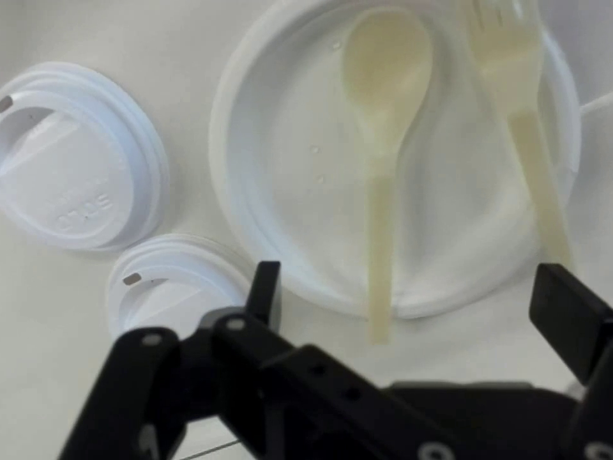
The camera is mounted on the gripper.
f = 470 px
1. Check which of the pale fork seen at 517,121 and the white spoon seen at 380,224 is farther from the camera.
the white spoon
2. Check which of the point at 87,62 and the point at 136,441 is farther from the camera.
the point at 87,62
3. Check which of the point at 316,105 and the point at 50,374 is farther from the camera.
the point at 50,374
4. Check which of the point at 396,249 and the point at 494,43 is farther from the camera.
the point at 396,249
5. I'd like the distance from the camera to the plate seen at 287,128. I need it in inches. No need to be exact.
8 in
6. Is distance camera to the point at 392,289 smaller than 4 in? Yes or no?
no
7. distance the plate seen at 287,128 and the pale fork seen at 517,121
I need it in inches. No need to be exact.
4 in
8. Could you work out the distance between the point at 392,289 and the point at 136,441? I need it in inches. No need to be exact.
6 in
